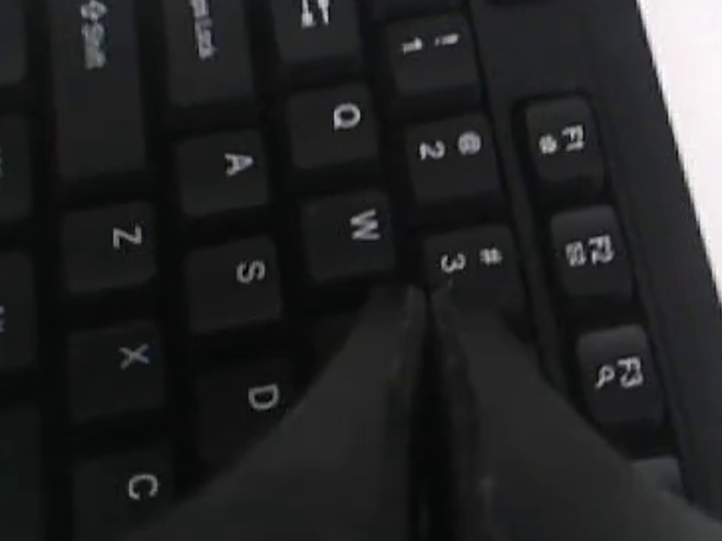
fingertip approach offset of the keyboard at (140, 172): 50 millimetres
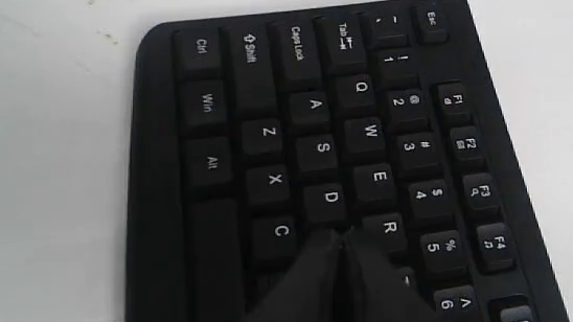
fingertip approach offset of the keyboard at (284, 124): 86 millimetres
